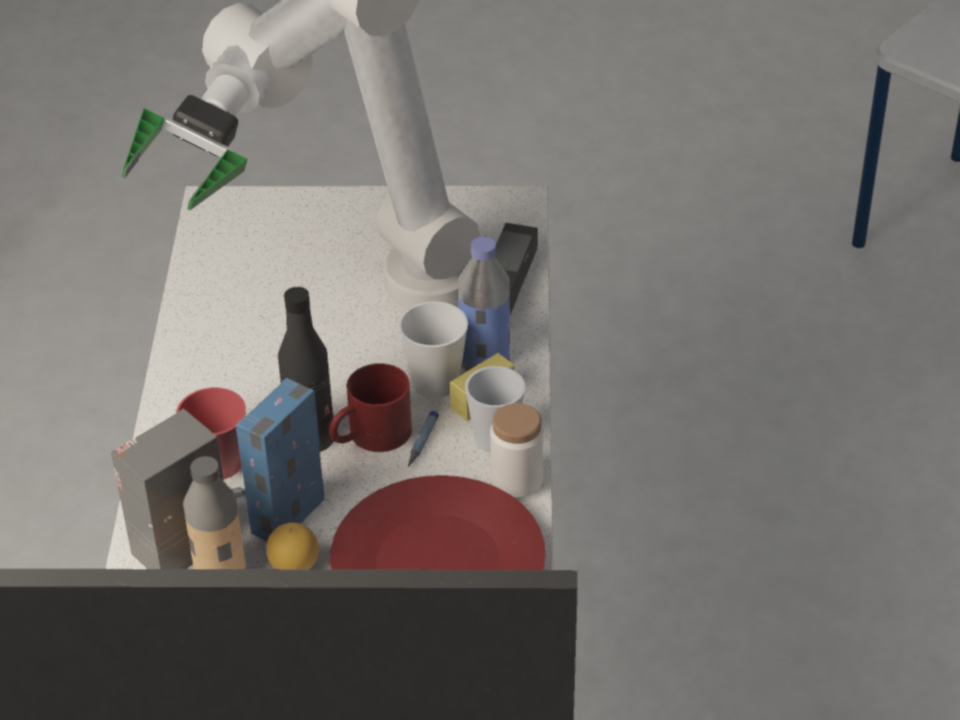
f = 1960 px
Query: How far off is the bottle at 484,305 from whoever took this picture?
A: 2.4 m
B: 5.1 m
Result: A
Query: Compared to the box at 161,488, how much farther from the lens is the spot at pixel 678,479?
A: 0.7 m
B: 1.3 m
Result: B
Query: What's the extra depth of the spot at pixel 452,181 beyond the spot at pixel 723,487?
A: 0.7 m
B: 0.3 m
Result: A
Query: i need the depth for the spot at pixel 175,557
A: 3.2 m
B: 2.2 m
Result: B
